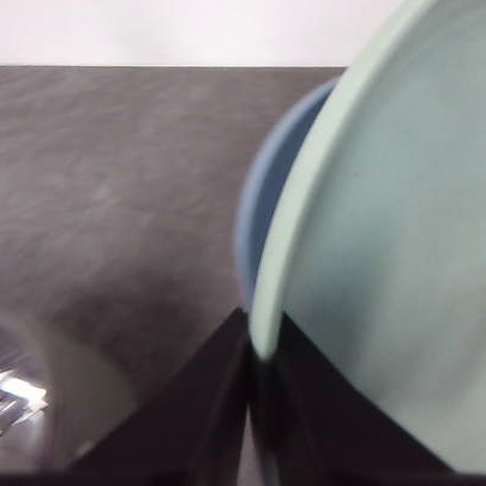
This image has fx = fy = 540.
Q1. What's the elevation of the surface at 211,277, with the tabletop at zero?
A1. about 0.000 m

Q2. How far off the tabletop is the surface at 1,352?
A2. about 0.124 m

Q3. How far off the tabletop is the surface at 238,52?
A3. about 0.017 m

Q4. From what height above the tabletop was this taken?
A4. about 0.413 m

